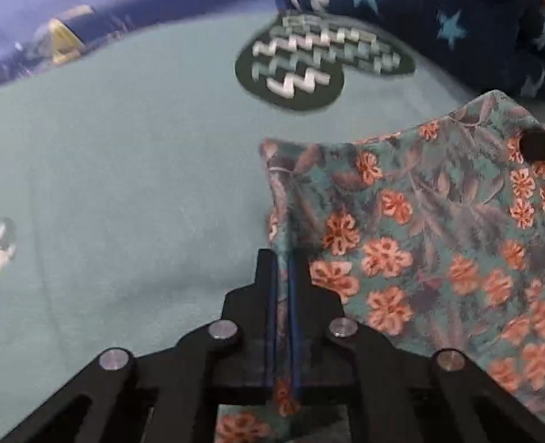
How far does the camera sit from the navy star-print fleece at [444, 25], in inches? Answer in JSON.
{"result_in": 7.8}

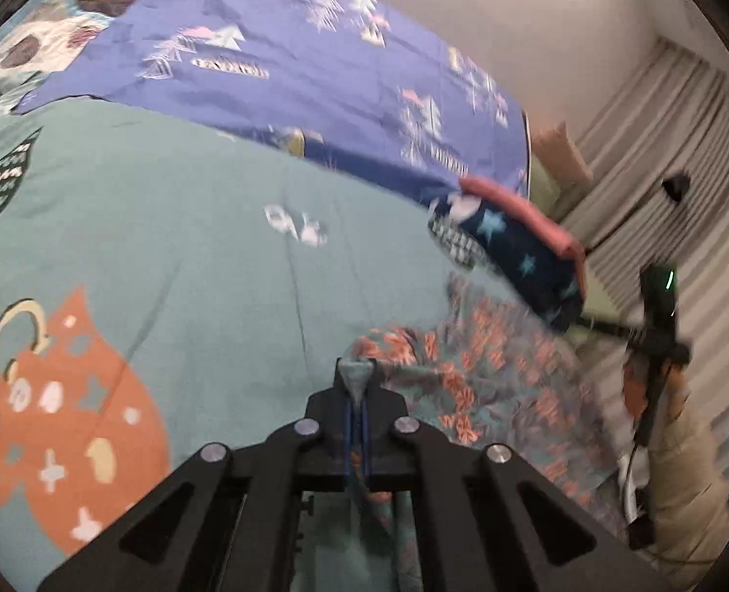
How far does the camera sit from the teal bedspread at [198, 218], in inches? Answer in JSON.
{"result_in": 6.4}

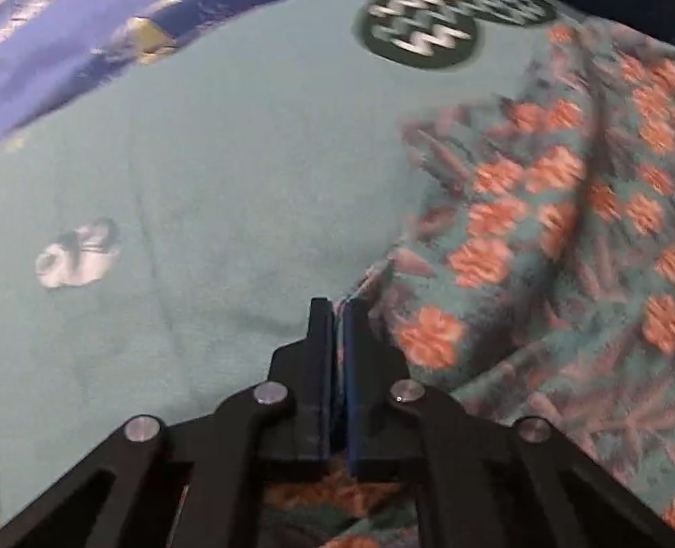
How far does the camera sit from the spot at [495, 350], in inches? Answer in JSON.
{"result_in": 4.5}

